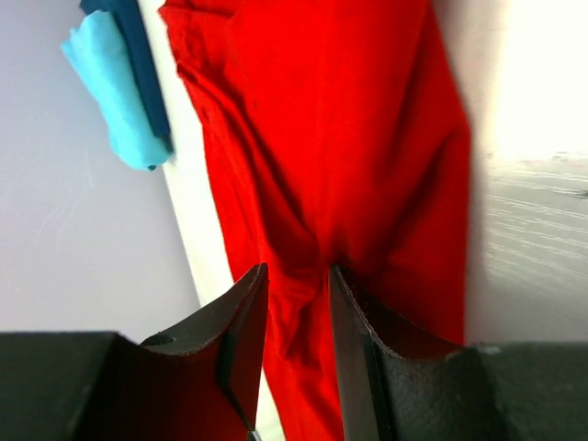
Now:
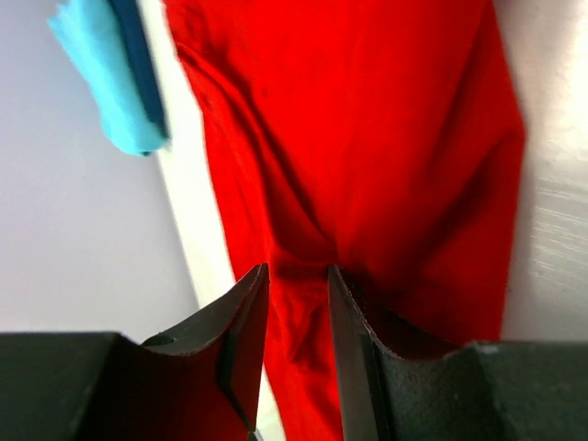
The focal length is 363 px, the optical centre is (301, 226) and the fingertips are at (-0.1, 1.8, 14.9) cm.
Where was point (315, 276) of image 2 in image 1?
[302, 274]
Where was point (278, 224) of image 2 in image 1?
[270, 226]
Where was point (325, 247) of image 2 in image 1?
[311, 245]
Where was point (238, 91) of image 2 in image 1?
[233, 104]
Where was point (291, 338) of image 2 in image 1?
[282, 335]
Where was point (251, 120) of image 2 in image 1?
[244, 130]
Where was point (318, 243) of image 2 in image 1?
[304, 241]
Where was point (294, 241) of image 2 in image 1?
[283, 241]
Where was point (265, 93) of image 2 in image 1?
[256, 104]
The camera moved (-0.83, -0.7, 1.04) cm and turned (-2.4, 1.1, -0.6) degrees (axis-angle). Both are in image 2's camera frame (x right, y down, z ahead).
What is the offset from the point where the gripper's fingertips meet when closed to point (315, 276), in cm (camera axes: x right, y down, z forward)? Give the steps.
Match in image 1: (302, 274)
Lens distortion: small
Corrected for the turn = (302, 274) rotated by (2.4, -1.1, 0.6) degrees = (295, 259)
Shift in x = 295 − 315 = -20 px
Pixels from centre = 295 − 301 = -6 px
Depth = (focal length × move right − pixels from centre × move ahead) ÷ shift = (363 × (-0.83) − (-6) × 1.04) ÷ (-20) = (-301.29 − (-6.24)) ÷ (-20) = -295.05 ÷ (-20) = 14.8 cm
Right of the camera = (x − centre x) × depth ÷ focal length = (315 − 301) × 14.8 ÷ 363 = 0.6 cm
Down from the camera = (y − centre y) × depth ÷ focal length = (276 − 226) × 14.8 ÷ 363 = 2.0 cm
From the fingertips = (right, down, depth) − fingertips = (0.6, 2.0, 14.8) − (-0.1, 1.8, 14.9) = (0.7, 0.2, -0.1) cm
Between the fingers? yes
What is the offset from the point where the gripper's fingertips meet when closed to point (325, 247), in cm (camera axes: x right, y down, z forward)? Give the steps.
Match in image 1: (311, 245)
Lens distortion: small
Corrected for the turn = (311, 245) rotated by (2.4, -1.1, 0.6) degrees = (304, 230)
Shift in x = 304 − 325 = -21 px
Pixels from centre = 304 − 301 = 3 px
Depth = (focal length × move right − pixels from centre × move ahead) ÷ shift = (363 × (-0.83) − 3 × 1.04) ÷ (-21) = (-301.29 − 3.12) ÷ (-21) = -304.41 ÷ (-21) = 14.5 cm
Right of the camera = (x − centre x) × depth ÷ focal length = (325 − 301) × 14.5 ÷ 363 = 1.0 cm
Down from the camera = (y − centre y) × depth ÷ focal length = (247 − 226) × 14.5 ÷ 363 = 0.8 cm
From the fingertips = (right, down, depth) − fingertips = (1.0, 0.8, 14.5) − (-0.1, 1.8, 14.9) = (1.1, -1.0, -0.4) cm
Between the fingers? yes
